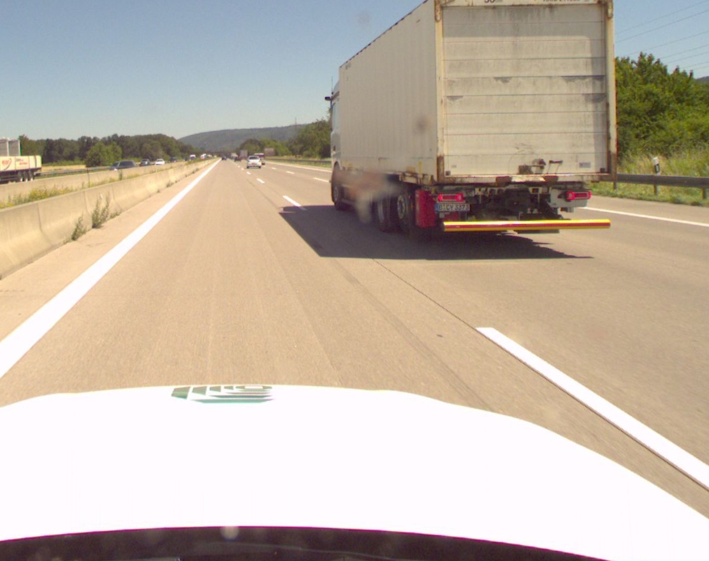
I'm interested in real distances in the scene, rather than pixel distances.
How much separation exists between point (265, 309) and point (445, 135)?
407cm

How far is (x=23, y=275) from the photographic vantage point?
7498 mm

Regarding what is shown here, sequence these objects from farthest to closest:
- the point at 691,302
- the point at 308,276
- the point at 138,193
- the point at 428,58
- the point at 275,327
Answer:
the point at 138,193, the point at 428,58, the point at 308,276, the point at 691,302, the point at 275,327

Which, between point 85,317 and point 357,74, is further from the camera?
point 357,74

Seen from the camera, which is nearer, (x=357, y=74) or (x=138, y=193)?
(x=357, y=74)

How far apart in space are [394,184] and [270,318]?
6763mm

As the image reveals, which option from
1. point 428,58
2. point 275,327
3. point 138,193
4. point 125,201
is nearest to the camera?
point 275,327

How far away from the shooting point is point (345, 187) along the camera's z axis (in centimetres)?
1601

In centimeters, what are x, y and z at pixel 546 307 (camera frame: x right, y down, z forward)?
(177, 20, 671)

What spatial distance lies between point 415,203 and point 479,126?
2820mm

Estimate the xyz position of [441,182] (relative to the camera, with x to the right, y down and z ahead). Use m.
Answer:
(1.17, -1.36, 9.06)

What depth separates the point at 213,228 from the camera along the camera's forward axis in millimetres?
12907

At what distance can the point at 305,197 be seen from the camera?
2209 centimetres

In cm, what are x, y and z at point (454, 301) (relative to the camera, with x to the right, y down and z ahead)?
(95, 17, 684)

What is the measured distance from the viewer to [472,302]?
6.85 m

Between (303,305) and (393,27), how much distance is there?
21.3 feet

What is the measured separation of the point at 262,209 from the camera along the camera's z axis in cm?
1729

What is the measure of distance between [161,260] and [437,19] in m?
5.22

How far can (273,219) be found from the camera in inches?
572

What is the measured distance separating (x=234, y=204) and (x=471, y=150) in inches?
476

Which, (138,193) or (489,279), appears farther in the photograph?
(138,193)

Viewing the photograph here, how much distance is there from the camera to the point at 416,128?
10026 mm

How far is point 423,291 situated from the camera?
731 cm
